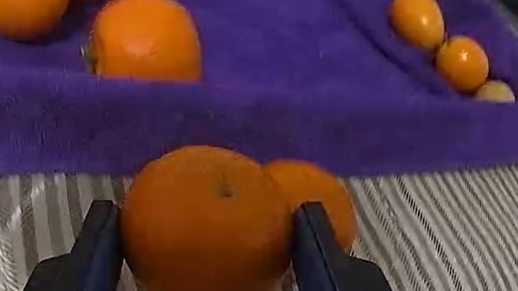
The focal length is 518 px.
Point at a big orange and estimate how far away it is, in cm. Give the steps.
Location: (205, 230)
Edges: (121, 232), (288, 232)
Size in the image = 288 - 121 = 167 px
Real size ≈ 3.7 cm
Depth = focal length * real size / size in the image = 518 * 3.7 / 167 = 11.5 cm
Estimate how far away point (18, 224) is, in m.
0.144
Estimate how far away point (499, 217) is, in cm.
22.2
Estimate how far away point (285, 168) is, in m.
0.162
